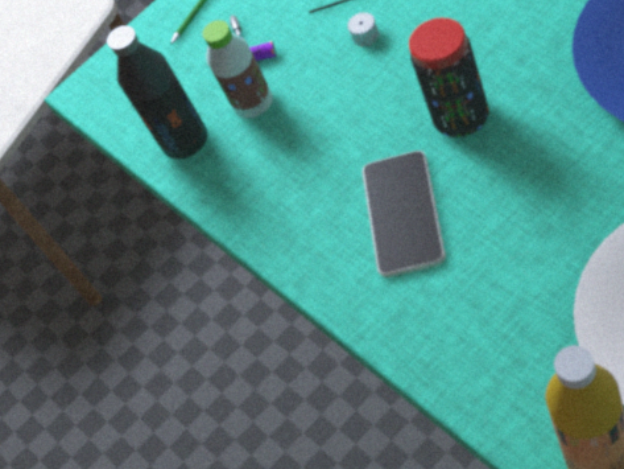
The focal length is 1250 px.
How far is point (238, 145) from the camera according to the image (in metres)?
1.422

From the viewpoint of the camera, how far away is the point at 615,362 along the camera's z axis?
113.3cm

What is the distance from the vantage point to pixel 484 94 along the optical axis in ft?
4.319

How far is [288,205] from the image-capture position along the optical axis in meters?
1.356

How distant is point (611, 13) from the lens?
4.434ft

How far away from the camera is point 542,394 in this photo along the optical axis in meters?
1.152

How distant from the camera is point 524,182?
1282 millimetres

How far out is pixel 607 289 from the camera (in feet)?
3.856

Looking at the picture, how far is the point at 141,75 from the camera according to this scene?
4.355 feet
